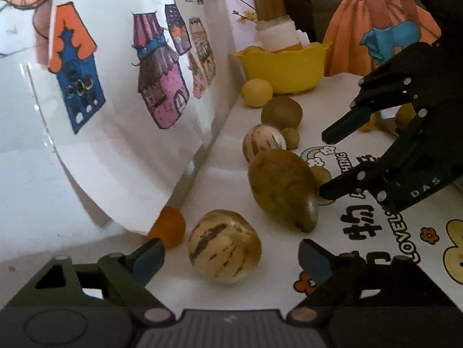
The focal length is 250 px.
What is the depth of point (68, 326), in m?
0.046
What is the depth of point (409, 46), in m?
0.154
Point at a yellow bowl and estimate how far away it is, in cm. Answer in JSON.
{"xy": [291, 71], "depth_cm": 44.2}
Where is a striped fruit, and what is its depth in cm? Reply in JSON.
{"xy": [223, 246], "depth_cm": 14.4}
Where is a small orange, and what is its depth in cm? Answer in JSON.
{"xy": [169, 226], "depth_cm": 18.9}
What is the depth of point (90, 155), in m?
0.135
